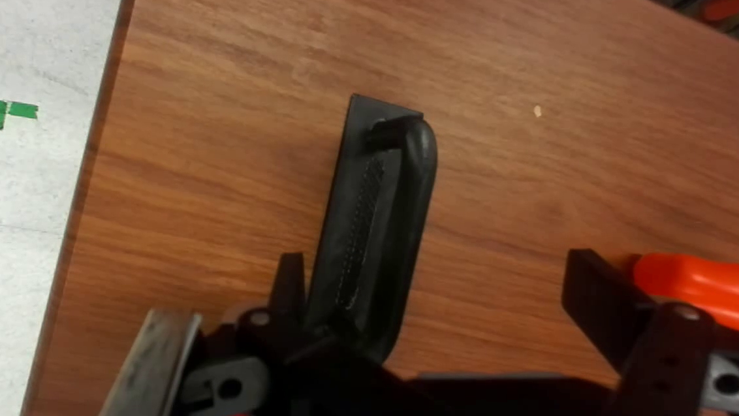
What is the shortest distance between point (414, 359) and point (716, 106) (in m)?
0.215

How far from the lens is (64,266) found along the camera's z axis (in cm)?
18.3

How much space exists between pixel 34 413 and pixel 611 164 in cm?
28.8

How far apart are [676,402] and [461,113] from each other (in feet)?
0.540

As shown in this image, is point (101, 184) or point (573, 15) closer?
point (101, 184)

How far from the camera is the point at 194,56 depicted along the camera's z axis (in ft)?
0.626

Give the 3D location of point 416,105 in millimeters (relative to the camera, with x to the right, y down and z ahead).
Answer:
(21, -47, 221)

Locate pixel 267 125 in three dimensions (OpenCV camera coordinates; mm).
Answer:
(-43, -35, 201)

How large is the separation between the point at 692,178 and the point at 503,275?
4.92 inches

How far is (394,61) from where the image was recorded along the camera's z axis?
0.708 ft

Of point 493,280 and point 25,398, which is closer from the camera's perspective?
point 25,398

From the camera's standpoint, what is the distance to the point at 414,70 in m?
0.219

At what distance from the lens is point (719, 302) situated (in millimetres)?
235

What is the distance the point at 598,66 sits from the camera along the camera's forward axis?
247 millimetres

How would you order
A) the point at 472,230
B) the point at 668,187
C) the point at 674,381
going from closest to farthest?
the point at 674,381, the point at 472,230, the point at 668,187

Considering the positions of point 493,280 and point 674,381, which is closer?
point 674,381

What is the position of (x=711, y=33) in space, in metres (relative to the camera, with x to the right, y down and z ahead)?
(0.182, -0.093, 0.266)

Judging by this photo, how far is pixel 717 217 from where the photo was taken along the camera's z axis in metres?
0.279

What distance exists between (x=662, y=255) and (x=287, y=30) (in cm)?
21.3

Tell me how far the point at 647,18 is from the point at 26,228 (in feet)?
3.078

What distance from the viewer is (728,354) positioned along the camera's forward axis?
11.2 cm

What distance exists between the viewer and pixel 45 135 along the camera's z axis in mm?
820

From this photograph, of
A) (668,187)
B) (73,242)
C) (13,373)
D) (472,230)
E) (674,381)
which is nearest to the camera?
(674,381)
